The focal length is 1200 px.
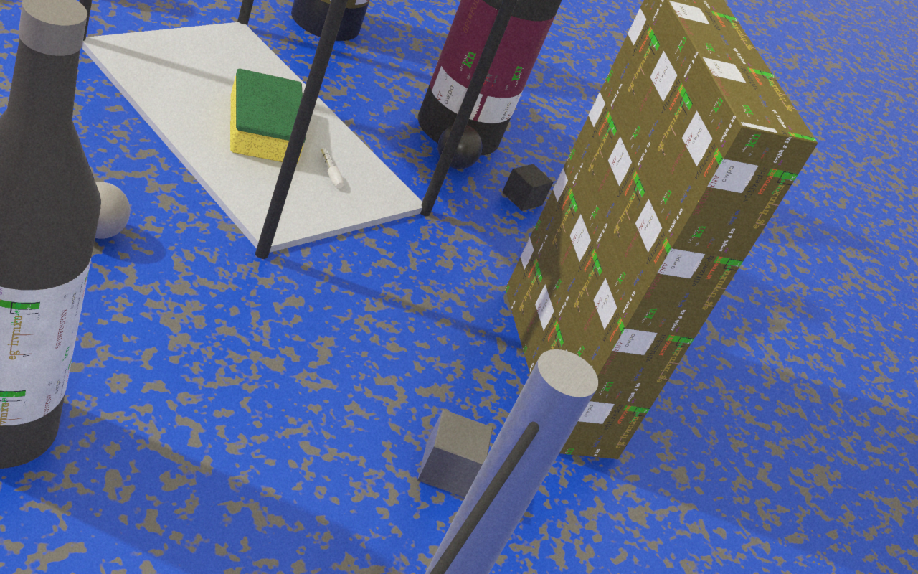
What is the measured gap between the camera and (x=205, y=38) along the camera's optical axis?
46.05 inches

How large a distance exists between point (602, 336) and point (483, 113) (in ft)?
1.207

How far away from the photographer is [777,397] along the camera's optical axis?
105.6cm

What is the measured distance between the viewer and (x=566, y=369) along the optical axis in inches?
14.80

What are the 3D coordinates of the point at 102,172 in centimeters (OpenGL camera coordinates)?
(-29.0, 9.3, -97.6)

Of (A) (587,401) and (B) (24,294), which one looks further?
(B) (24,294)

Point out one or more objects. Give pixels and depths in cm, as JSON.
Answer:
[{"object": "cube", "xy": [455, 453], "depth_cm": 81.9}, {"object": "ball", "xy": [465, 149], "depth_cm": 113.0}]

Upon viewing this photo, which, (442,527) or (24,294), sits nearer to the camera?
(24,294)

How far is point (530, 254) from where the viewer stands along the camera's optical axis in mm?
999

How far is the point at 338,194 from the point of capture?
3.448 ft

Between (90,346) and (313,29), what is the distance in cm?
53.8

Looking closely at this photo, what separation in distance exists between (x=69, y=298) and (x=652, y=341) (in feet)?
1.292

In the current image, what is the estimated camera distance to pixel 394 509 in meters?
0.814

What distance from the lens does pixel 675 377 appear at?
1028 millimetres

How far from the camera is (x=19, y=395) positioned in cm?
69.6

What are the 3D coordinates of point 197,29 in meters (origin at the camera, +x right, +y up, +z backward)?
(-0.257, 0.254, -1.178)

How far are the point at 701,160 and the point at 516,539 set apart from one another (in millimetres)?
288
